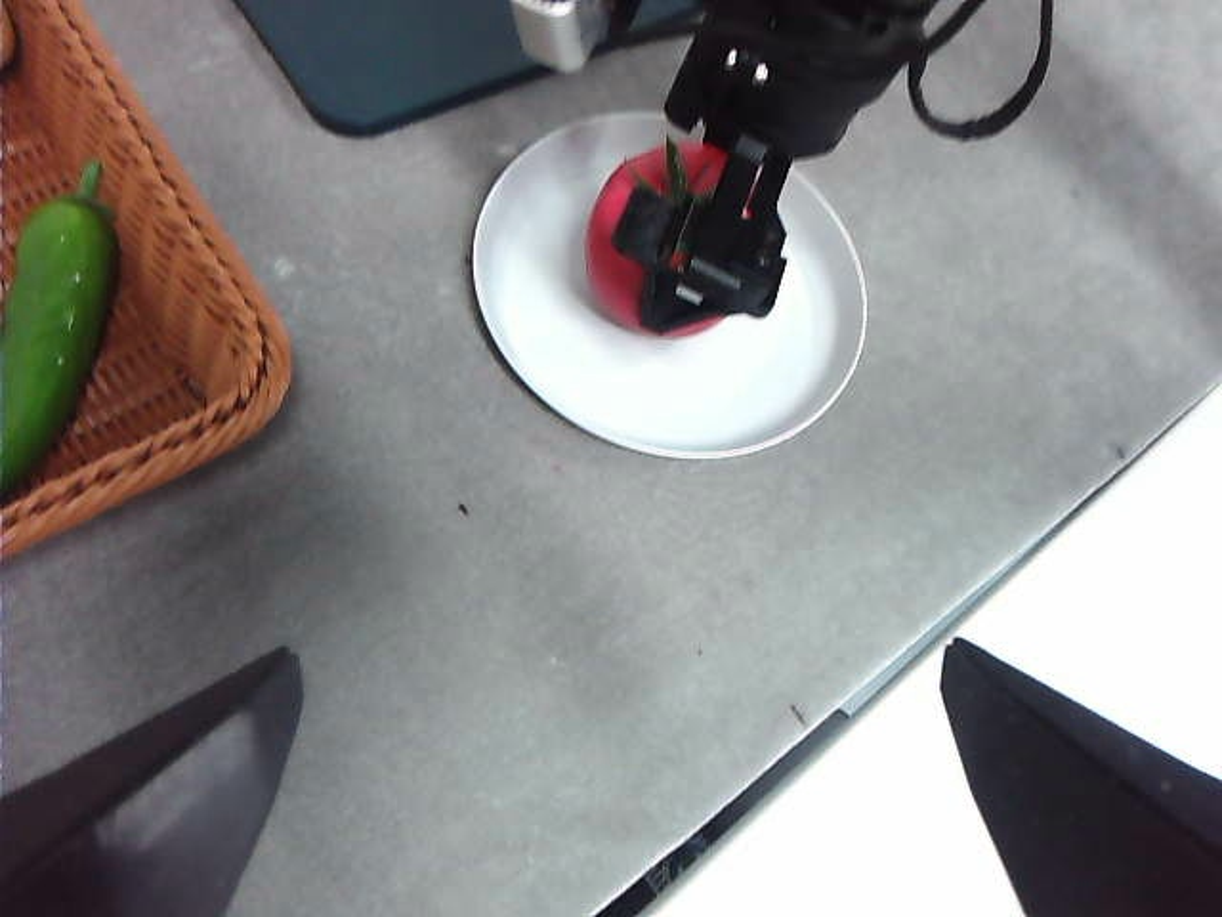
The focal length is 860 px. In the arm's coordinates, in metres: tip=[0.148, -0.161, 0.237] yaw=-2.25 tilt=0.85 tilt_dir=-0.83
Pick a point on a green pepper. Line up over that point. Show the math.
Green pepper: pixel (50, 316)
Where the gripper would land: (531, 821)
Offset right in the picture ~ -0.184 m
Offset up in the picture ~ 0.164 m
Picture right, in the arm's axes = (cos(yaw), sin(yaw)) = (cos(-2.25), sin(-2.25)) = (-0.628, -0.778)
Picture up, in the arm's axes = (-sin(yaw), cos(yaw)) = (0.778, -0.628)
Move = offset right * picture right + offset up * picture up = -0.184 * (-0.628, -0.778) + 0.164 * (0.778, -0.628) = (0.243, 0.040) m
Target = tip + move = (0.148, -0.161) + (0.243, 0.040) = (0.391, -0.121) m
Length of the move = sqrt(0.243**2 + 0.040**2) = 0.246 m
Lined up before moving (within 0.02 m)? 0.246 >= 0.02, so no
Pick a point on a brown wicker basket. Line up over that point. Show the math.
Brown wicker basket: pixel (170, 381)
Where the gripper would land: (531, 821)
Offset right in the picture ~ -0.150 m
Offset up in the picture ~ 0.158 m
Picture right, in the arm's axes = (cos(yaw), sin(yaw)) = (cos(-2.25), sin(-2.25)) = (-0.628, -0.778)
Picture up, in the arm's axes = (-sin(yaw), cos(yaw)) = (0.778, -0.628)
Move = offset right * picture right + offset up * picture up = -0.150 * (-0.628, -0.778) + 0.158 * (0.778, -0.628) = (0.217, 0.017) m
Target = tip + move = (0.148, -0.161) + (0.217, 0.017) = (0.365, -0.144) m
Length of the move = sqrt(0.217**2 + 0.017**2) = 0.218 m
Lined up before moving (within 0.02 m)? 0.218 >= 0.02, so no
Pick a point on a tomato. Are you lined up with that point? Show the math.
Tomato: pixel (615, 268)
Where the gripper would land: (531, 821)
Offset right in the picture ~ 0.023 m
Offset up in the picture ~ 0.212 m
Picture right, in the arm's axes = (cos(yaw), sin(yaw)) = (cos(-2.25), sin(-2.25)) = (-0.628, -0.778)
Picture up, in the arm's axes = (-sin(yaw), cos(yaw)) = (0.778, -0.628)
Move = offset right * picture right + offset up * picture up = 0.023 * (-0.628, -0.778) + 0.212 * (0.778, -0.628) = (0.150, -0.151) m
Target = tip + move = (0.148, -0.161) + (0.150, -0.151) = (0.298, -0.312) m
Length of the move = sqrt(0.150**2 + (-0.151)**2) = 0.213 m
Lined up (within 0.02 m)? 0.213 >= 0.02, so no
